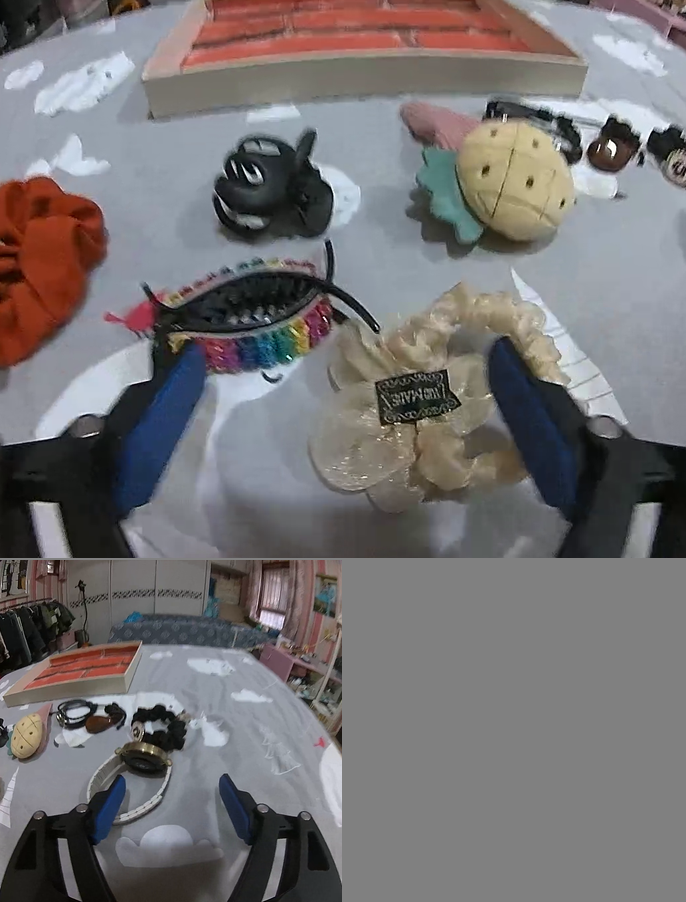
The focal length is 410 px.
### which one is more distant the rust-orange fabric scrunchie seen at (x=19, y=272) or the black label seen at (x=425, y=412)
rust-orange fabric scrunchie

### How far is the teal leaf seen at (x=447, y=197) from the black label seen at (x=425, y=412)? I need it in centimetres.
9.6

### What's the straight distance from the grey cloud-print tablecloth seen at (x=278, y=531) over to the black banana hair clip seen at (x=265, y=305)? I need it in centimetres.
7.9

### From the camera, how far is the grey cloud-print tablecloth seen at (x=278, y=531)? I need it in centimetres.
11.2

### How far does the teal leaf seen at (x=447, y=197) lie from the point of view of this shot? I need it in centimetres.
17.4

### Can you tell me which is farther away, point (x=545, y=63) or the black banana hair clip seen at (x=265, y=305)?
point (x=545, y=63)

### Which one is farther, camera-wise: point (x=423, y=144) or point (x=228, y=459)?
point (x=423, y=144)

